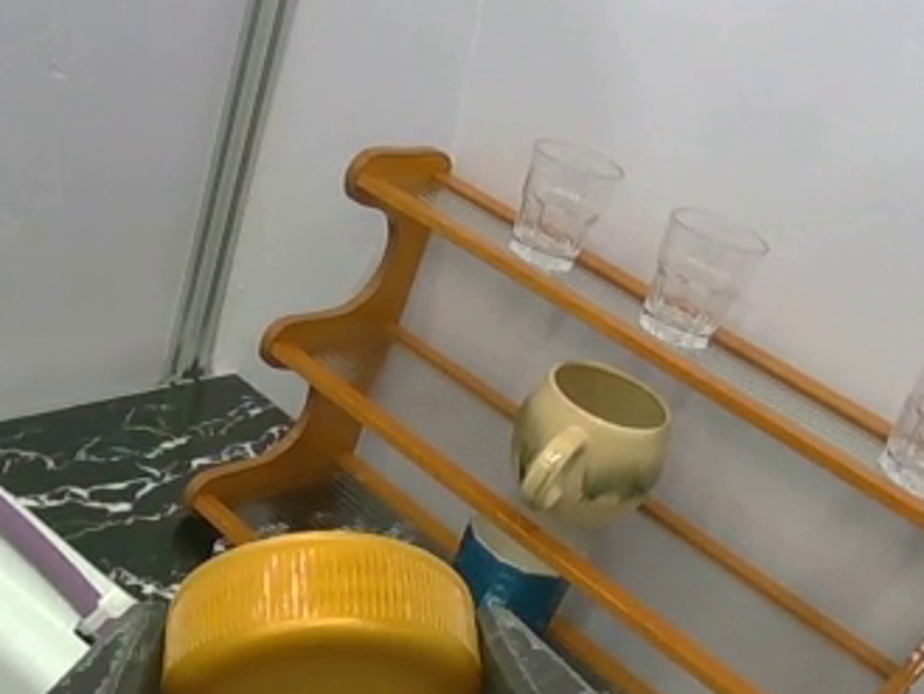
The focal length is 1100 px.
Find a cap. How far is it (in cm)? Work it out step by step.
Pixel: (321, 656)
Edge pixels: (164, 658), (481, 658)
Size in the image = 481 - 164 = 317 px
Actual size ≈ 3.6 cm
Distance from the camera = focal length × actual size / size in the image = 1100 × 3.6 / 317 = 12.5 cm
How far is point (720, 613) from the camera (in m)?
0.785
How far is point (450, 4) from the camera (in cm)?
84.1
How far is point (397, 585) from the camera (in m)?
0.122
